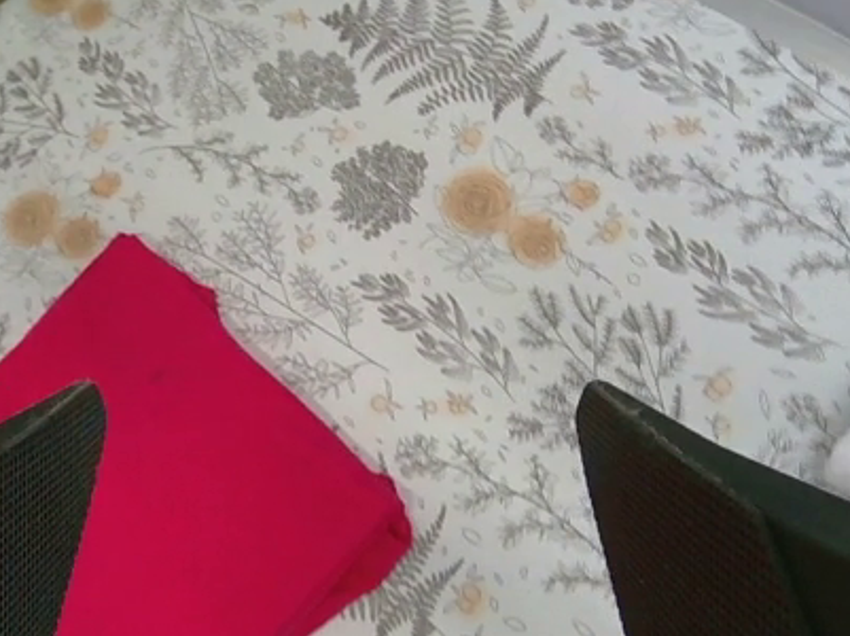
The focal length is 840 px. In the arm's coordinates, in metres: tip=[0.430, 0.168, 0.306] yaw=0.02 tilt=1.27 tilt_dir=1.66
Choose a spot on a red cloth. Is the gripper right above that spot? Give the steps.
Red cloth: at (240, 526)
Where the gripper would land: (474, 548)
Offset right in the image ≈ -0.115 m
Offset up in the image ≈ 0.011 m
Image right, in the arm's axes = (cos(yaw), sin(yaw)) = (cos(0.02), sin(0.02)) = (1.000, 0.020)
Image up, in the arm's axes = (-sin(yaw), cos(yaw)) = (-0.020, 1.000)
Move = offset right × image right + offset up × image up = -0.115 × (1.000, 0.020) + 0.011 × (-0.020, 1.000) = (-0.115, 0.009) m
New position = tip + move = (0.430, 0.168) + (-0.115, 0.009) = (0.315, 0.177) m
Distance to move = √((-0.115)² + 0.009²) = 0.115 m
Lined up (within 0.02 m)? 0.115 ≥ 0.02, so no
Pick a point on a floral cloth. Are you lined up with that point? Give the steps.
Floral cloth: at (475, 172)
Where the gripper would land: (474, 548)
Offset right in the image ≈ 0.013 m
Offset up in the image ≈ 0.209 m
Image right, in the arm's axes = (cos(yaw), sin(yaw)) = (cos(0.02), sin(0.02)) = (1.000, 0.020)
Image up, in the arm's axes = (-sin(yaw), cos(yaw)) = (-0.020, 1.000)
Move = offset right × image right + offset up × image up = 0.013 × (1.000, 0.020) + 0.209 × (-0.020, 1.000) = (0.009, 0.209) m
New position = tip + move = (0.430, 0.168) + (0.009, 0.209) = (0.439, 0.377) m
Distance to move = √(0.009² + 0.209²) = 0.209 m
Lined up (within 0.02 m)? 0.209 ≥ 0.02, so no
